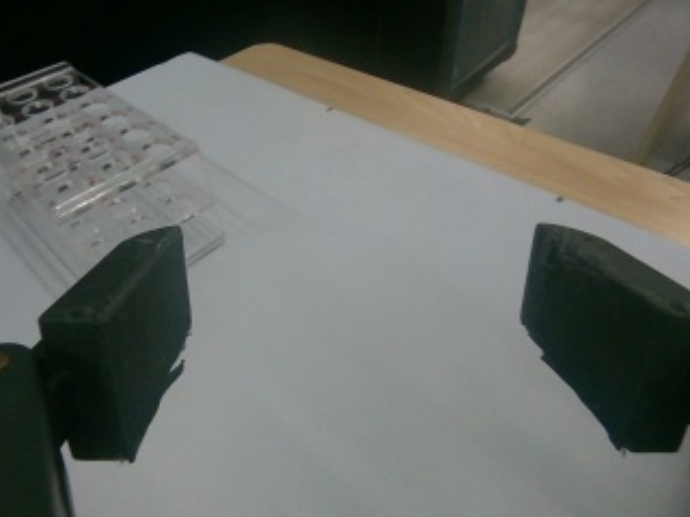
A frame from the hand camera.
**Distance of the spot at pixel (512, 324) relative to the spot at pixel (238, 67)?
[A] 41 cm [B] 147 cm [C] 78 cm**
A

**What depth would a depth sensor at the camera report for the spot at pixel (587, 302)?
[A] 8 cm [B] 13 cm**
A

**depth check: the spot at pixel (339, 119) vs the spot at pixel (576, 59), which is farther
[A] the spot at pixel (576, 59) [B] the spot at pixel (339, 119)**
A

